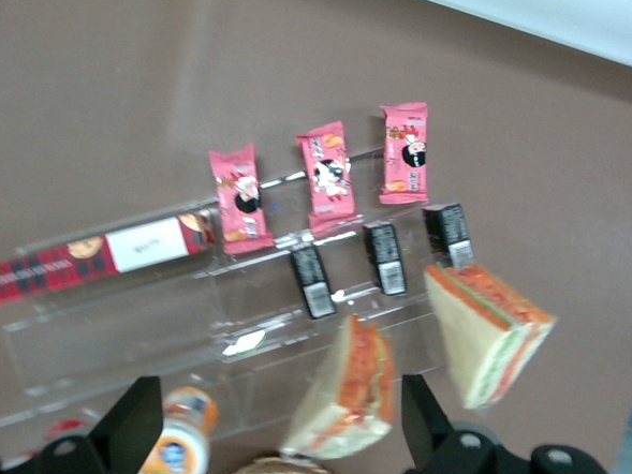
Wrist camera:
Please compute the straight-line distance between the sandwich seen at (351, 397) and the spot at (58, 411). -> approx. 17.1 in
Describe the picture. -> A slightly blurry view past two black gripper fingers shows pink snack packets, small black packs, a long red package, sandwich wedges and a bottle with an orange cap around a clear stepped rack.
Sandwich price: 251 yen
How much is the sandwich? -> 251 yen
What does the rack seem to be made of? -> It seems to be made of clear plastic.
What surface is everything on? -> Everything is on a plain grey-brown surface.
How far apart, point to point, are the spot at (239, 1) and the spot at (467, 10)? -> approx. 11.8 in
